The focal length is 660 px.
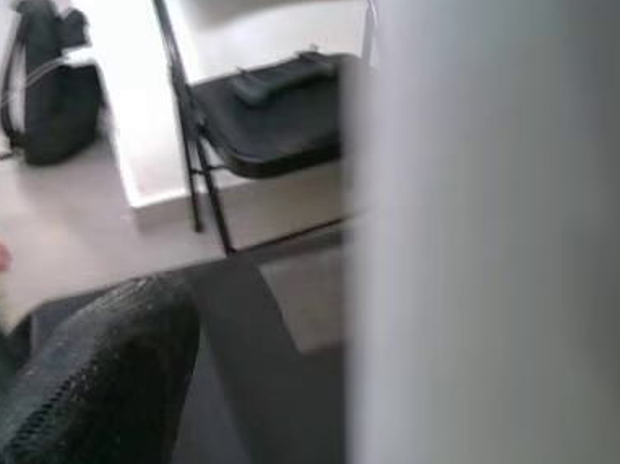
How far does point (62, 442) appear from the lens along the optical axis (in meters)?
0.067

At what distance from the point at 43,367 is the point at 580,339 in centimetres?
6.1

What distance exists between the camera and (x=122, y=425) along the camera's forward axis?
75 millimetres

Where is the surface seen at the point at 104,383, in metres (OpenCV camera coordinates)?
(-0.023, 0.017, 0.075)

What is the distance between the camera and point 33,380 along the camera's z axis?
75mm

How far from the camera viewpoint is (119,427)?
0.244 ft

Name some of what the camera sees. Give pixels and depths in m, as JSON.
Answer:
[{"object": "black folding chair", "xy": [249, 73], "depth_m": 1.076}]

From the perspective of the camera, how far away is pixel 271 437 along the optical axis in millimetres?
214

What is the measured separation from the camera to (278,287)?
0.866ft

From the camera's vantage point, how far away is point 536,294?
75 millimetres

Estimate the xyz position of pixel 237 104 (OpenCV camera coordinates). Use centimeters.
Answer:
(-10.9, -19.3, 101.0)

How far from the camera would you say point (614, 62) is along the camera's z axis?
0.075 m
